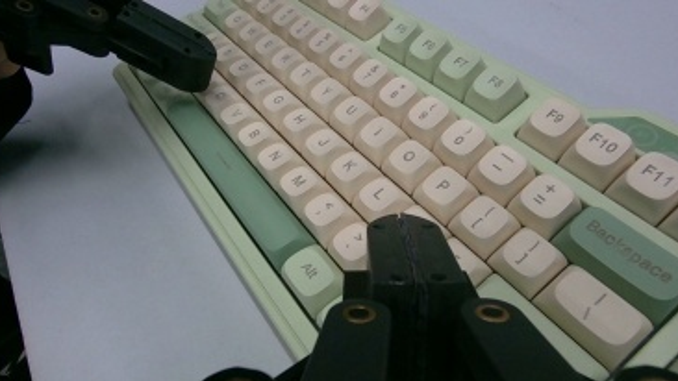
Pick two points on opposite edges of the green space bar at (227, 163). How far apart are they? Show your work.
Real span ≈ 1.7 cm
Endpoints: (209, 178), (240, 154)
Span in the image = sqrt((240 - 209)^2 + (178 - 154)^2) = 39 px
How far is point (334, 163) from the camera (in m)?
0.162
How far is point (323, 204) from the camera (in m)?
0.152
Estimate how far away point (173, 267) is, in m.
0.185
